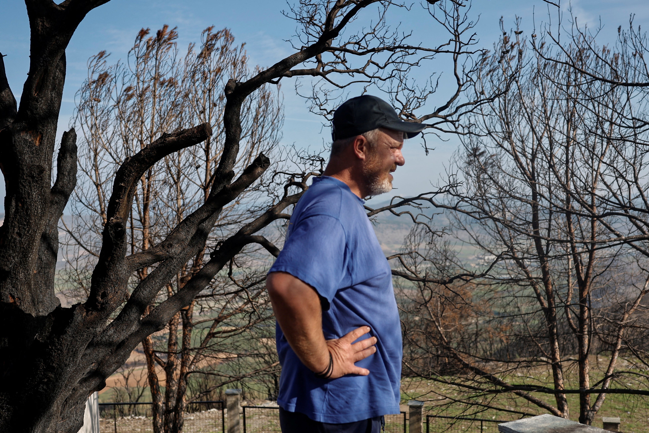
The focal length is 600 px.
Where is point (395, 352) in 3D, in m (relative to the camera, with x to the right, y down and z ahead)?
(0.21, 0.39, 1.72)

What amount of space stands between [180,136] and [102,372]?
2.35 meters

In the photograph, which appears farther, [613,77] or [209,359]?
[209,359]

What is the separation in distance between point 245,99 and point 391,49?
86.4 inches

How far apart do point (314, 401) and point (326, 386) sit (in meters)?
0.05

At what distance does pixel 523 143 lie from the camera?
1069cm

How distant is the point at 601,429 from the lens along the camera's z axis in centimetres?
221

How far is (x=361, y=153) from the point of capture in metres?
1.80

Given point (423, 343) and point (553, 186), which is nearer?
point (553, 186)

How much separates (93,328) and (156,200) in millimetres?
8507

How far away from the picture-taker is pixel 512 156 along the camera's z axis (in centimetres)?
1081

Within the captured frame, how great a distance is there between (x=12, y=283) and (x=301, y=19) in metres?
5.69

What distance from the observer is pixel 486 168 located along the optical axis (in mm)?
10939

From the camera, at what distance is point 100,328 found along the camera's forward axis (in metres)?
5.27

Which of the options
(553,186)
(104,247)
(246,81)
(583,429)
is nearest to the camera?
(583,429)

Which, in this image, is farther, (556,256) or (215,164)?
(215,164)

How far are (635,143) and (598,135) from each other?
1.47m

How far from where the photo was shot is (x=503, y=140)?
10.9 m

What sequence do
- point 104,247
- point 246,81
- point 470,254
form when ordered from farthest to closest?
1. point 470,254
2. point 246,81
3. point 104,247

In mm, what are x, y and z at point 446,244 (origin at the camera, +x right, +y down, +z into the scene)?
(2688, 626, 13036)

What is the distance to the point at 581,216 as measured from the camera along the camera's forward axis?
19.5 feet

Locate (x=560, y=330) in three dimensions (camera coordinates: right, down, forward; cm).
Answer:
(572, 275, 1410)

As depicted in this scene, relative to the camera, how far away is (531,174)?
390 inches
